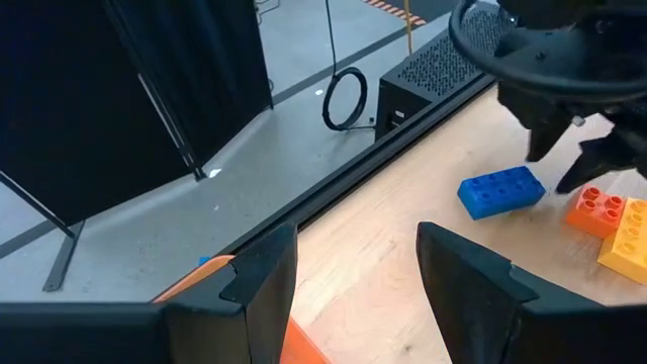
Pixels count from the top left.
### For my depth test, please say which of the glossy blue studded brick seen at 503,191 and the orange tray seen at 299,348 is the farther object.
The glossy blue studded brick is the more distant one.

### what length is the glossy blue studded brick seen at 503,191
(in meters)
My estimate is 0.067 m.

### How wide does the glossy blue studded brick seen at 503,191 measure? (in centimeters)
The glossy blue studded brick seen at 503,191: about 3.5 cm.

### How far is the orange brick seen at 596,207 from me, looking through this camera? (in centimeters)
That's 26.7 cm.

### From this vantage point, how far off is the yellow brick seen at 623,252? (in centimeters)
It's 24.3 cm away.

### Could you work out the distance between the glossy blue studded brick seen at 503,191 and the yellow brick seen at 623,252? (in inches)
About 3.6 in, straight-line.

